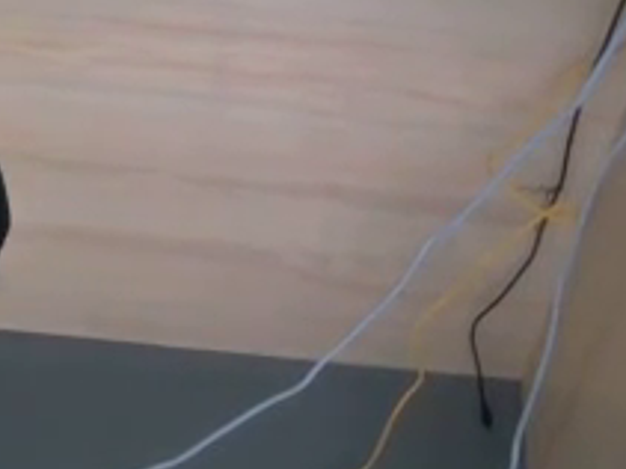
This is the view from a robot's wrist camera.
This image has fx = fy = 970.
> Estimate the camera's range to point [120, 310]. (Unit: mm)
1325 mm.
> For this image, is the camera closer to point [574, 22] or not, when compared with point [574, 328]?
Yes.
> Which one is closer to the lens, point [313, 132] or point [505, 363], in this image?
Point [313, 132].
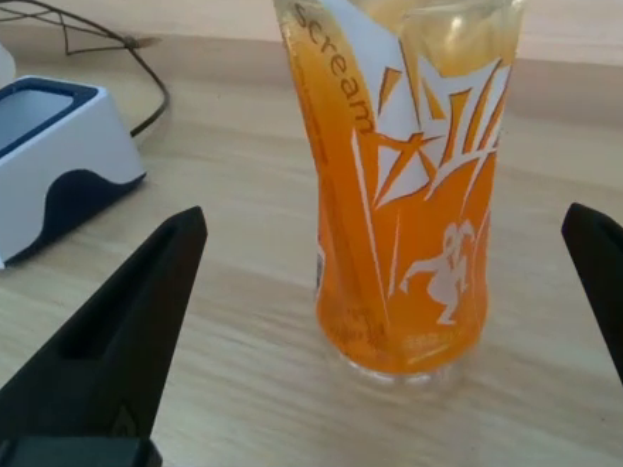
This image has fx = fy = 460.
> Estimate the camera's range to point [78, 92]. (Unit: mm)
315 mm.
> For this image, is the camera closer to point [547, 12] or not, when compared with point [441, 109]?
No.
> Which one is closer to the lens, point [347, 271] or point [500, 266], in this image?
Point [347, 271].
